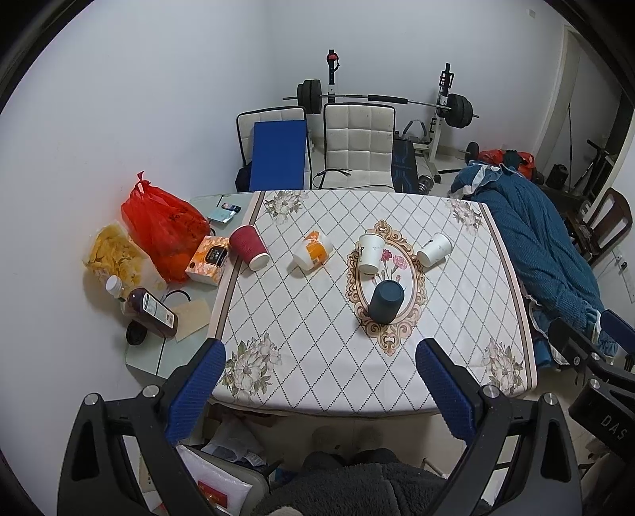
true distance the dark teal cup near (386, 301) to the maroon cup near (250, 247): 0.37 meters
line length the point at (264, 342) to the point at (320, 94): 1.92 meters
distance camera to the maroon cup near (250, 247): 0.62 meters
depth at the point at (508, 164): 1.71 meters
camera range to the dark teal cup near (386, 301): 0.48 meters
